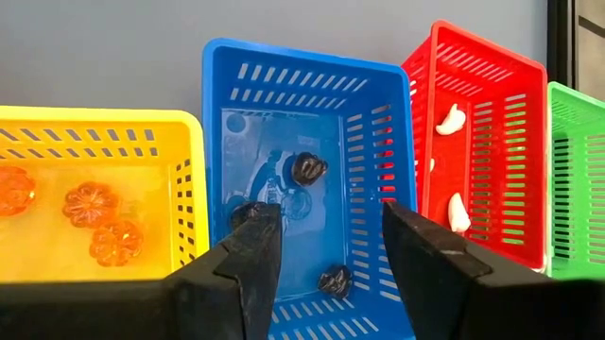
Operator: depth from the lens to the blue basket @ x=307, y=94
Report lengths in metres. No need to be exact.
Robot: approx. 0.19 m
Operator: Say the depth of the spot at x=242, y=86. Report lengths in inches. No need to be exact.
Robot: approx. 7 in
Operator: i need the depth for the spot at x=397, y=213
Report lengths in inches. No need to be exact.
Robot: approx. 4 in
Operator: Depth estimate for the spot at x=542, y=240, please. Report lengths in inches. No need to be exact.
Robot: approx. 8 in
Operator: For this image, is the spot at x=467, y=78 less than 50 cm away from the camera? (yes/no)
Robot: yes
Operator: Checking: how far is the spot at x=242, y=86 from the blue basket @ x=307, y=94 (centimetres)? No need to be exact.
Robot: approx. 4 cm
